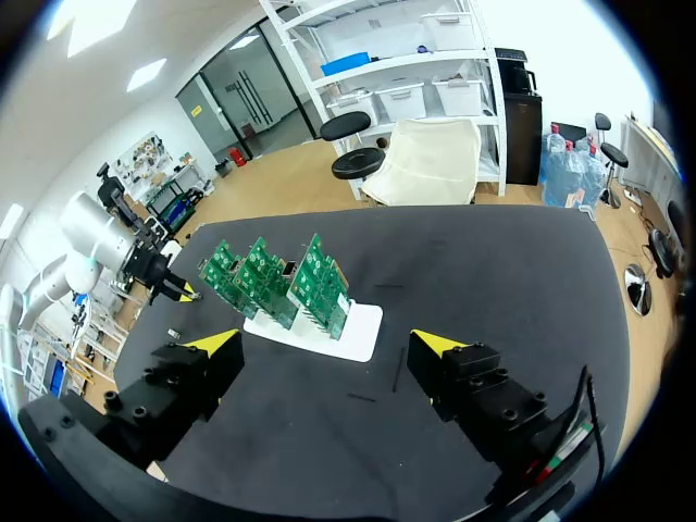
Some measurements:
[INFO] depth order point (x=182, y=331) vs point (x=191, y=204) - farther: point (x=191, y=204)
[INFO] point (x=424, y=355)-to-point (x=300, y=417) depth gap (inches): 5.6
[INFO] larger camera distance point (x=432, y=101) or point (x=280, y=63): point (x=280, y=63)
